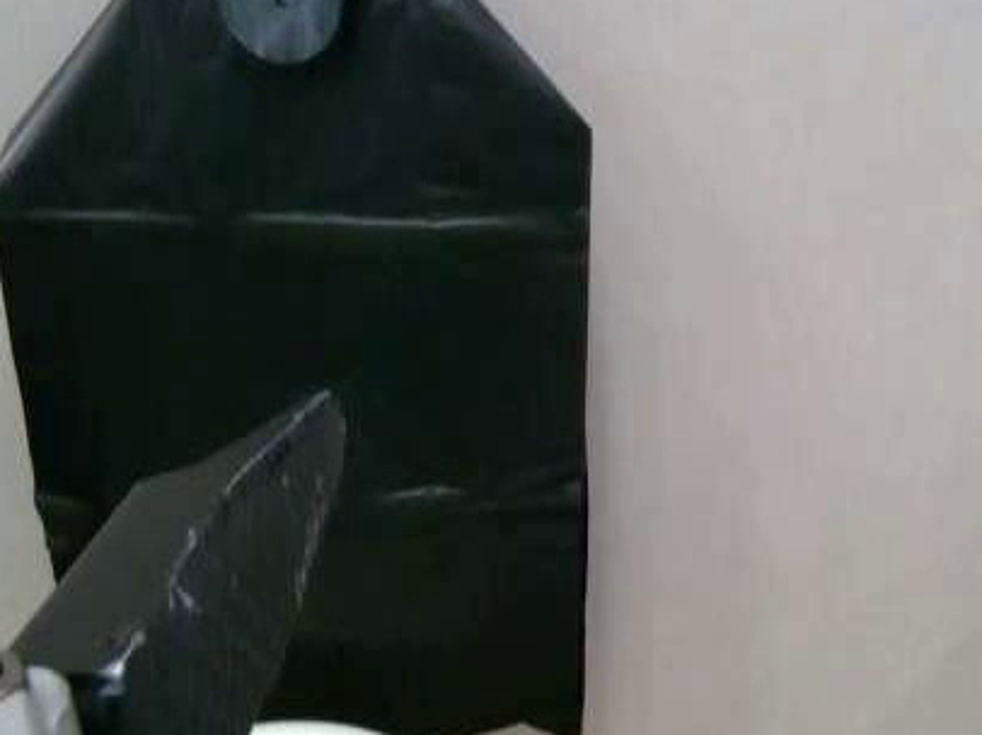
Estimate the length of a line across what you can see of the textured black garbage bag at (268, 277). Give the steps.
Actual size ≈ 29.4 cm
Opposite edges: (0, 274), (585, 281)
Size in pixels = sqrt((585 - 0)^2 + (281 - 274)^2) = 585 px
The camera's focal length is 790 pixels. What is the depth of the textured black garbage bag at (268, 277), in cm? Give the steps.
Distance = focal length * actual size / size in pixels = 790 * 29.4 / 585 = 39.7 cm
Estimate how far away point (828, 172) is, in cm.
44.7
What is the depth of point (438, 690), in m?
0.469
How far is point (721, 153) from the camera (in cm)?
44.5
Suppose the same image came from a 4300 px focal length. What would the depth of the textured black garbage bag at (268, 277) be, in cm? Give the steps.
Distance = focal length * actual size / size in pixels = 4300 * 29.4 / 585 = 216.1 cm
